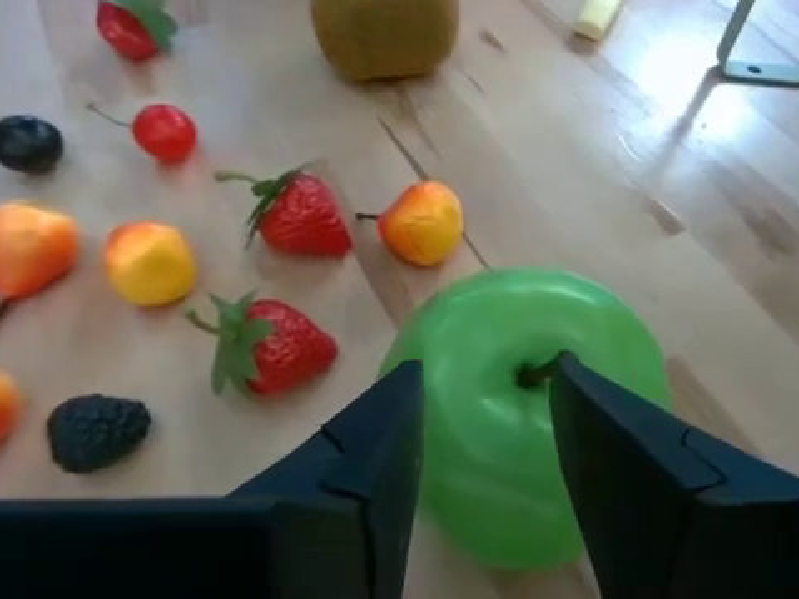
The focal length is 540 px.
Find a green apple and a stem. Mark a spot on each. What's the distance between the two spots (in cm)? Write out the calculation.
Green apple: at (518, 418), depth ≈ 11.8 cm
Stem: at (538, 375), depth ≈ 12.2 cm
Difference in the image plane ≈ 1.0 cm
Depth difference = 12.2 − 11.8 = 0.4 cm
Distance = √(difference in the image plane² + depth difference²) = √(1.0² + 0.4²) = 1.1 cm
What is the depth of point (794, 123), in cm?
27.2
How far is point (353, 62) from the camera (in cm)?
25.9
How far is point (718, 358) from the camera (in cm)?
19.9
